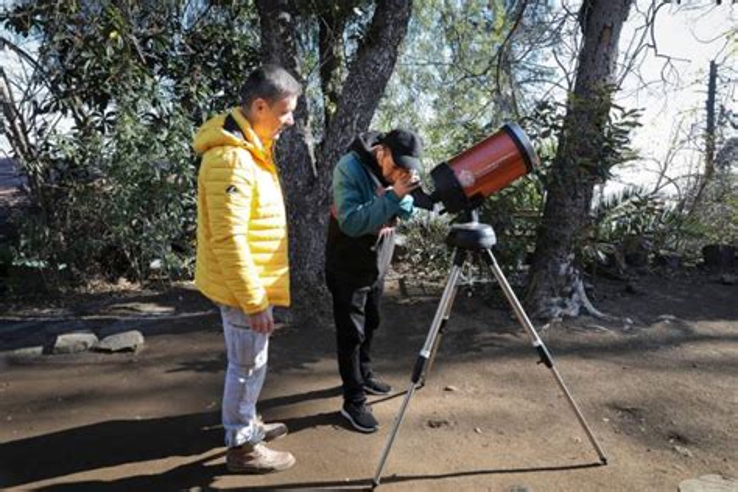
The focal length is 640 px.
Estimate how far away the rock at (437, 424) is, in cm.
360.7
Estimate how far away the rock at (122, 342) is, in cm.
481.2
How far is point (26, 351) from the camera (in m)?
4.738
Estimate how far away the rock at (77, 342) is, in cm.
480.5
